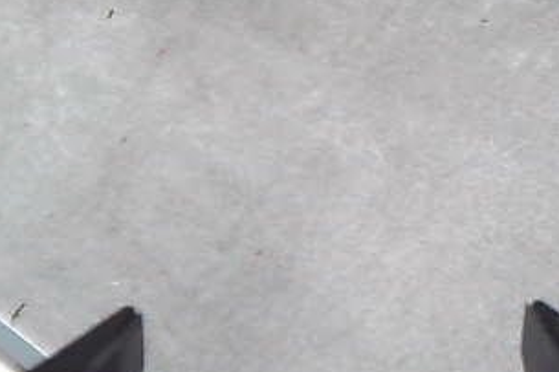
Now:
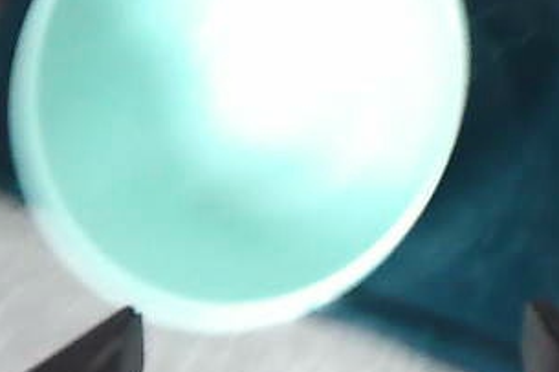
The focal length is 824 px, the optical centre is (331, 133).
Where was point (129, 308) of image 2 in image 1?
on the gripper
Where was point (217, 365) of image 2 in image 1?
out of view
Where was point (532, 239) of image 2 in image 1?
out of view
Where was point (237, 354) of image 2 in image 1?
out of view
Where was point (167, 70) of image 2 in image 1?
out of view
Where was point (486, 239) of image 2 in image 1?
out of view
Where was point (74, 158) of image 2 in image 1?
out of view
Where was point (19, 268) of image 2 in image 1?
out of view
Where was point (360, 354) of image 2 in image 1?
out of view
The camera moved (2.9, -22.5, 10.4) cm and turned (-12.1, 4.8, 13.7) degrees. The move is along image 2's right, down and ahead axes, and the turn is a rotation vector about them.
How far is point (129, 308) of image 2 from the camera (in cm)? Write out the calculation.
In image 1: it moves with the camera, so can't triangulate
Depth: about 12.0 cm
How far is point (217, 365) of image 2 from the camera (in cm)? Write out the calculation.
In image 1: out of view, so can't triangulate
Depth: about 26.2 cm
